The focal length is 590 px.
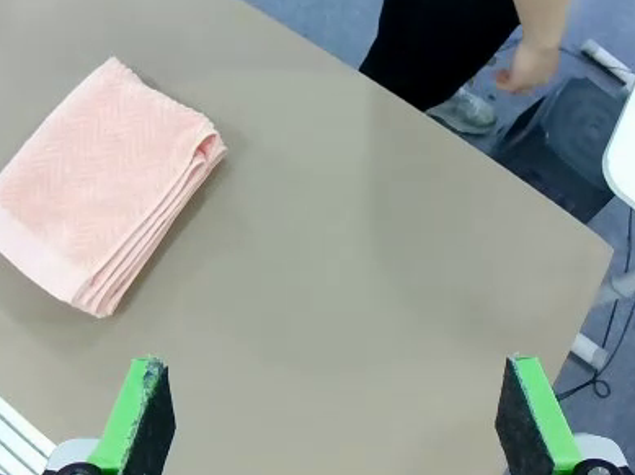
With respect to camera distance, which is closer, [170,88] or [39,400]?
[39,400]

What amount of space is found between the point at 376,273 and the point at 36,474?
0.538 m

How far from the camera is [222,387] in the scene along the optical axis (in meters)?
0.637

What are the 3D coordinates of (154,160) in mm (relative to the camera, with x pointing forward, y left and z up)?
(641, 183, 85)

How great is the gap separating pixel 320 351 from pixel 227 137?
0.283 metres

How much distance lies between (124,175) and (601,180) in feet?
3.672

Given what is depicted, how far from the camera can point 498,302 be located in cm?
69.8

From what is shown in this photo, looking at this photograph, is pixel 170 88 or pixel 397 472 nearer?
pixel 397 472

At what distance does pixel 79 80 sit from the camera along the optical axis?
717mm

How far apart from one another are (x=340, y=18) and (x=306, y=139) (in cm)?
125.5

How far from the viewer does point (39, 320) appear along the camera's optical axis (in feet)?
2.071

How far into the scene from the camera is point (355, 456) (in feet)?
2.070

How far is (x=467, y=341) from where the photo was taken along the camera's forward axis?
68.1 centimetres

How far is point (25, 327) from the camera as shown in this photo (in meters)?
0.627

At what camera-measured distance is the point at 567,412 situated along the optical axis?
1549 millimetres

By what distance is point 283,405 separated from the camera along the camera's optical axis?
0.639 meters

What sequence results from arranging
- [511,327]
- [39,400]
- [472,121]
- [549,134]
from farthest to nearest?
1. [472,121]
2. [549,134]
3. [511,327]
4. [39,400]

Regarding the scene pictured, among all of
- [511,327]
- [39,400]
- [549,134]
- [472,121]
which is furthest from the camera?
[472,121]

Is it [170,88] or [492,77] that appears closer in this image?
[170,88]

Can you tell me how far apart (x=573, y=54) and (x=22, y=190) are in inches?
77.10

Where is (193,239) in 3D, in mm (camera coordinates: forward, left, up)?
(678, 145, -2)

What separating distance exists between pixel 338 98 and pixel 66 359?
466mm

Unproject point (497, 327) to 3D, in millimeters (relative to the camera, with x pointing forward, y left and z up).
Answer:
(690, -218, -110)
